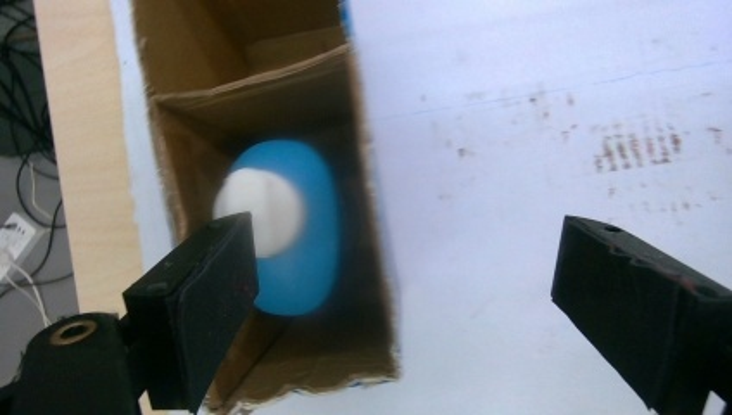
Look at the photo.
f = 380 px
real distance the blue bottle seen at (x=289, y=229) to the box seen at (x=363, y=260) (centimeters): 18.2
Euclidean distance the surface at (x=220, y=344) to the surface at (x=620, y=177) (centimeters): 35.1
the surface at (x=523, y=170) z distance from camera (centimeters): 32.4
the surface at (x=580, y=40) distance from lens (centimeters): 32.2
